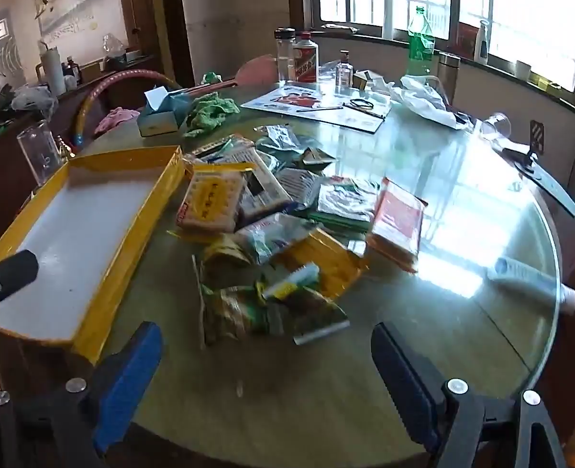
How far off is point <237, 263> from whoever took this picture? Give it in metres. 0.264 metres
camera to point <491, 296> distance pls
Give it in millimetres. 288 millimetres
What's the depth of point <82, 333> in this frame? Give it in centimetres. 18.7 centimetres
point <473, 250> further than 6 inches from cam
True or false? true
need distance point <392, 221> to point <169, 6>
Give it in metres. 2.022 metres
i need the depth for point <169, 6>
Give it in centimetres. 138.4 centimetres
